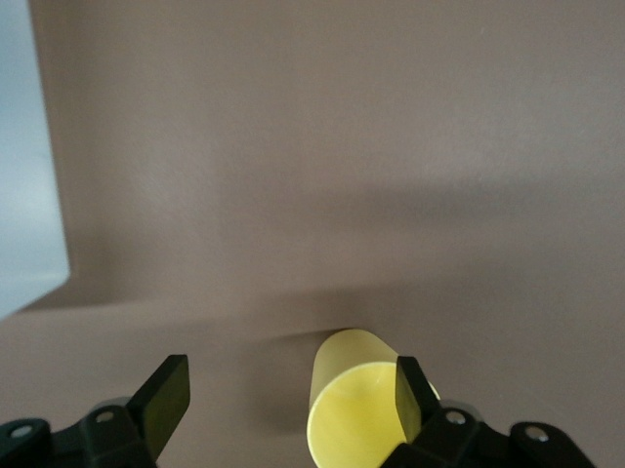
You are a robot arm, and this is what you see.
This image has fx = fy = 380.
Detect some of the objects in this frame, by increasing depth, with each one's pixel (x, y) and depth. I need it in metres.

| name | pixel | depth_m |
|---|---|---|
| yellow cup | [354, 421] | 0.254 |
| white plastic box | [33, 257] | 0.256 |

